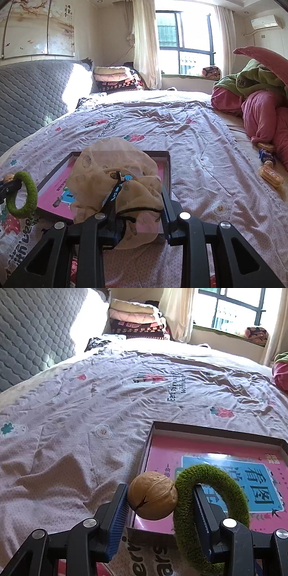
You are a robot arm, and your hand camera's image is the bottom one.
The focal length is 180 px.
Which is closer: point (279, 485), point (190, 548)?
point (190, 548)
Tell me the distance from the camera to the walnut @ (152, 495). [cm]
10.2
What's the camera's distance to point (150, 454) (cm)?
30.6
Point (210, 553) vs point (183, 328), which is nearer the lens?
point (210, 553)
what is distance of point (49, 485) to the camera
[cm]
23.8
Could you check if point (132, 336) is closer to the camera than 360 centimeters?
Yes.
